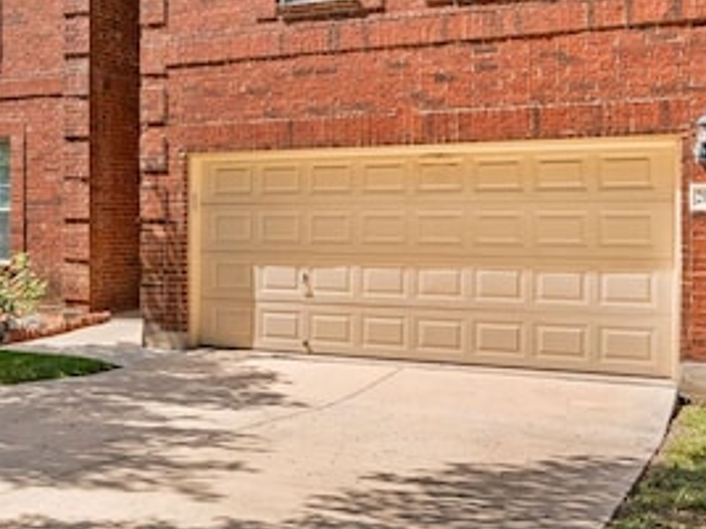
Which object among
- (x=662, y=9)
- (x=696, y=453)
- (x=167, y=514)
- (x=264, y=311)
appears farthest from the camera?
(x=264, y=311)

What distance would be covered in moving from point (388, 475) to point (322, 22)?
5.64 metres

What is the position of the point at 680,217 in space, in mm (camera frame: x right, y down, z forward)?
(2868, -452, 9675)

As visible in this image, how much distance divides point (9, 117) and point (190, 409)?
7730mm

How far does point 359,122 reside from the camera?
10.5 meters

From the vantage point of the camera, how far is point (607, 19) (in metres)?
9.65

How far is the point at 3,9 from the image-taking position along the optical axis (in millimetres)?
14369

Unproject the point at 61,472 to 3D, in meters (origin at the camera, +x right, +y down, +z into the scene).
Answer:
(-1.69, 1.20, 6.06)

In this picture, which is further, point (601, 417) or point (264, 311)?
point (264, 311)

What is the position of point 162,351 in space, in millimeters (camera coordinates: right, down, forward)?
(-2111, 945, 11488)

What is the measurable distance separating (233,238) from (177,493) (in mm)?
5888

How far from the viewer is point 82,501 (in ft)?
18.0

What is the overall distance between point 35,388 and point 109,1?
21.5ft

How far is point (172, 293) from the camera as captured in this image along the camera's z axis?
11.5m

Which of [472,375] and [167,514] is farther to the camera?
[472,375]

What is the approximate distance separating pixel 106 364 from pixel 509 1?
529 centimetres

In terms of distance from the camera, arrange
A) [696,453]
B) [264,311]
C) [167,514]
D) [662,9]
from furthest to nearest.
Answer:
[264,311], [662,9], [696,453], [167,514]

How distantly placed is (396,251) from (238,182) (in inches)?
75.3

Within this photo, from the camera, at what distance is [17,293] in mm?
12997

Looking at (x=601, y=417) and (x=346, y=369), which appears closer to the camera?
(x=601, y=417)

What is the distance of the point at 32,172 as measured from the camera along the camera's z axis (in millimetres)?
14227

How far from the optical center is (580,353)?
1025 cm

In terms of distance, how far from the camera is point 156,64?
449 inches
